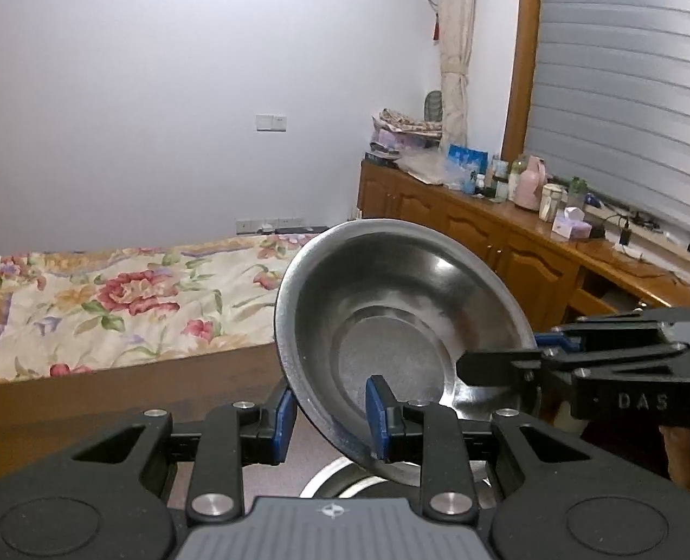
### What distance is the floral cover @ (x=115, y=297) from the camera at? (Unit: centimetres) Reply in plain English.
Along the camera's viewing axis, the floral cover @ (x=115, y=297) is 103.6 centimetres out.

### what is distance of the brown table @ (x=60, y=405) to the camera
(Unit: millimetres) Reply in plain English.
Seen from the camera, the brown table @ (x=60, y=405) lies at a depth of 341 millimetres.

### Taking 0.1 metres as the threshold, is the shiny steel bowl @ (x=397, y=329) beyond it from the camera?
yes

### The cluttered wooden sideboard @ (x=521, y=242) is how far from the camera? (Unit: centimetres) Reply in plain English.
The distance from the camera to the cluttered wooden sideboard @ (x=521, y=242) is 138.5 centimetres.

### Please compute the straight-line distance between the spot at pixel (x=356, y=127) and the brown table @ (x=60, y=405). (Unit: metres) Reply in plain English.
Straight-line distance, the spot at pixel (x=356, y=127) to the brown table @ (x=60, y=405): 2.192 metres.

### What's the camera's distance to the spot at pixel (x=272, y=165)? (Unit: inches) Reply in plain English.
The camera is separated from the spot at pixel (x=272, y=165) by 83.6 inches.

